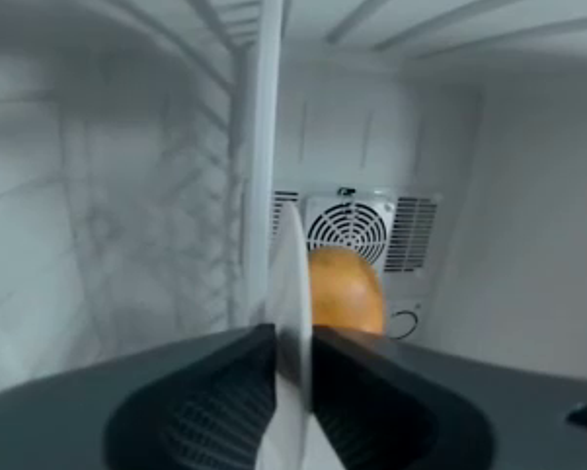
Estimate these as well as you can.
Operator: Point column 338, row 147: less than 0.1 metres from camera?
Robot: no
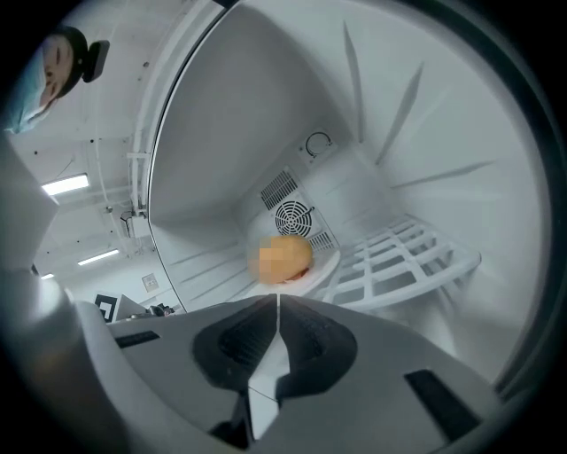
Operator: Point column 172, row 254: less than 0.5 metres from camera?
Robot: yes
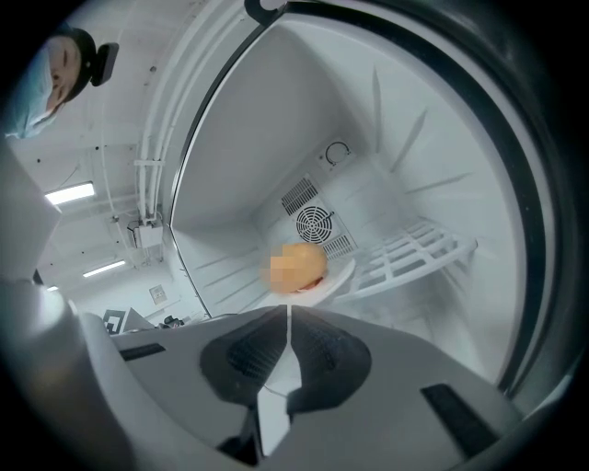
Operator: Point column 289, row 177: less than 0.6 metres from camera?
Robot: yes
